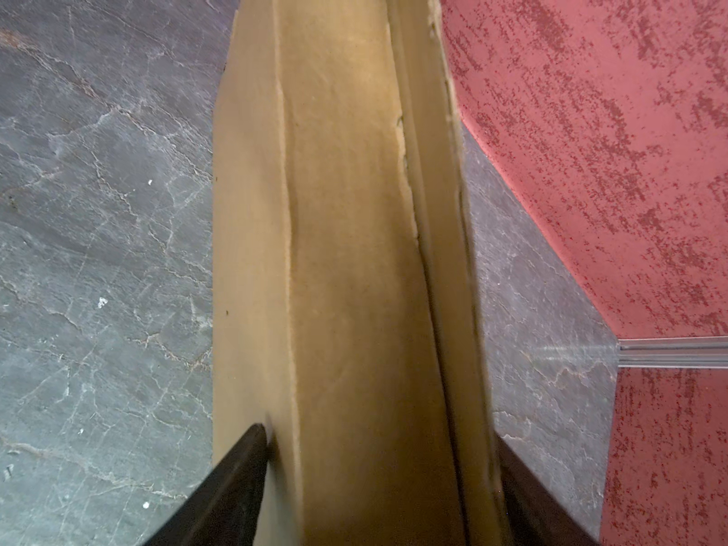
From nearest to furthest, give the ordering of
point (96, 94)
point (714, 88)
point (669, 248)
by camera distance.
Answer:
point (96, 94), point (714, 88), point (669, 248)

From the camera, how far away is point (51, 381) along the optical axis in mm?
169

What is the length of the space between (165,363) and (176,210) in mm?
98

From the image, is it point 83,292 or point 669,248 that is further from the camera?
point 669,248

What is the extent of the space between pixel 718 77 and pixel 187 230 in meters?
0.497

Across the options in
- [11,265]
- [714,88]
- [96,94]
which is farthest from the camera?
[714,88]

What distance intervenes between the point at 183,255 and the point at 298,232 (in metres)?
0.176

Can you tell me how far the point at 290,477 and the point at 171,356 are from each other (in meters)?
0.166

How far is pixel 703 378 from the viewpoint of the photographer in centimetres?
47.8

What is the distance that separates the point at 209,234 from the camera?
225mm

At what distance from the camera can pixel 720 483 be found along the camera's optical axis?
399 millimetres

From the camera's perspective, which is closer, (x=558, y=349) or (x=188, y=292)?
(x=188, y=292)

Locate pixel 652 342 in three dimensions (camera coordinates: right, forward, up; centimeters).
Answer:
(49.7, 53.2, -11.1)

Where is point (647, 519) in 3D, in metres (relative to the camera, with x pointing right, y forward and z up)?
(0.383, 0.423, -0.312)

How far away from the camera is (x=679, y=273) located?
0.435 m

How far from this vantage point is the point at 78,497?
0.545 ft

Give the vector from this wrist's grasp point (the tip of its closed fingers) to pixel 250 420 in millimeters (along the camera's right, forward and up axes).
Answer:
(-39, 15, -1)

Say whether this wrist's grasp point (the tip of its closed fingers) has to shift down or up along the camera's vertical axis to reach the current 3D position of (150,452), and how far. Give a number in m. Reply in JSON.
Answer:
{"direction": "down", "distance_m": 0.052}

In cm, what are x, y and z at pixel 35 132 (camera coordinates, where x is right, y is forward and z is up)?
(-20.0, 18.4, 8.1)

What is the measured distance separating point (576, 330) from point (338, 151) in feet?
1.704

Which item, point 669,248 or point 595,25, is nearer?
point 595,25

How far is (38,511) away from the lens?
0.158 metres

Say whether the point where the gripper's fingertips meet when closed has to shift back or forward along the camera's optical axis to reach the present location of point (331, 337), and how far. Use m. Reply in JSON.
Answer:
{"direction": "back", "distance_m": 0.019}

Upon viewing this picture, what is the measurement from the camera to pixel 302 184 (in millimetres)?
77

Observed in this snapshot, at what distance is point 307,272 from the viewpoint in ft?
0.251

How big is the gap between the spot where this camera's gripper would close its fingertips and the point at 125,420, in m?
0.167

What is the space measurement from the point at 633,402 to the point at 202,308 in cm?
67.3
